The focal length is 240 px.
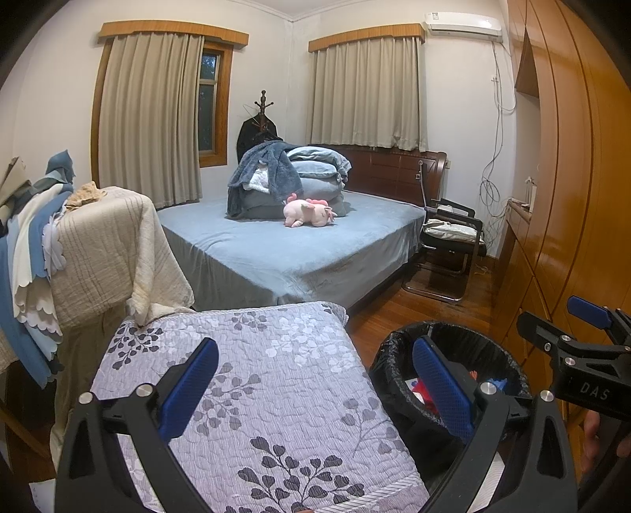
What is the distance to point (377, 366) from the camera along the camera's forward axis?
0.424m

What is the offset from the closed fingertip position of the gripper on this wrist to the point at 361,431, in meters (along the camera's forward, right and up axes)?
(0.179, 0.071, -0.217)

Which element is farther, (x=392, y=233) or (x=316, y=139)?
(x=316, y=139)

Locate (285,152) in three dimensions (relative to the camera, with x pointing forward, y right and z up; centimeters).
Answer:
(149.8, -20.6, 79.1)

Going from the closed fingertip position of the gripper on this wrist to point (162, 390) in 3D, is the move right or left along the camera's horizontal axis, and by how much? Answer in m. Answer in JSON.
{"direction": "left", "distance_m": 0.057}

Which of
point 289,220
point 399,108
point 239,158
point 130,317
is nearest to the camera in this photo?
point 130,317

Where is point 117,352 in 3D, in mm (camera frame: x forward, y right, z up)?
(389, -453, -191)

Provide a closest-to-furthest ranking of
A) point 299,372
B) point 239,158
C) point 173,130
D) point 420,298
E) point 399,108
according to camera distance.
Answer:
point 299,372 → point 420,298 → point 173,130 → point 399,108 → point 239,158

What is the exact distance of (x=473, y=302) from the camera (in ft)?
5.020

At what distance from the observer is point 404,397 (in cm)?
33.3

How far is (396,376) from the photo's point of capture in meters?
0.373

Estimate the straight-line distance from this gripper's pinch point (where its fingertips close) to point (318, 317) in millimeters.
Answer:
450

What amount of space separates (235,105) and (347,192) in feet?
5.811

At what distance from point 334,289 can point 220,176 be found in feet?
7.606

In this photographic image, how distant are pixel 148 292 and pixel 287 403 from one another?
403mm

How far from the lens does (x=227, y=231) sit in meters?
1.270

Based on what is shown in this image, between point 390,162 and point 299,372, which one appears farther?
point 390,162

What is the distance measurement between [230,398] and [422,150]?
2.522 m

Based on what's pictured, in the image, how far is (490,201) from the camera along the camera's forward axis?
1.814 m

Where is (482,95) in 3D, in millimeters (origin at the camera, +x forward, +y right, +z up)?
(1478, 1644, 1713)

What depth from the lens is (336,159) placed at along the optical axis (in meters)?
1.486

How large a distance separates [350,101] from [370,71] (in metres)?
0.461

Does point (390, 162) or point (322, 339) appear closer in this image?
point (322, 339)

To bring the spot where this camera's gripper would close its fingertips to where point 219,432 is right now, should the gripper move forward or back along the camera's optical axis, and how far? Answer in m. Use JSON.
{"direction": "forward", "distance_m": 0.163}

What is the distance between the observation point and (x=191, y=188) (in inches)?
90.81

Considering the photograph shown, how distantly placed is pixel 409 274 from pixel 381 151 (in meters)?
1.390

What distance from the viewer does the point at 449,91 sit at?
5.490 feet
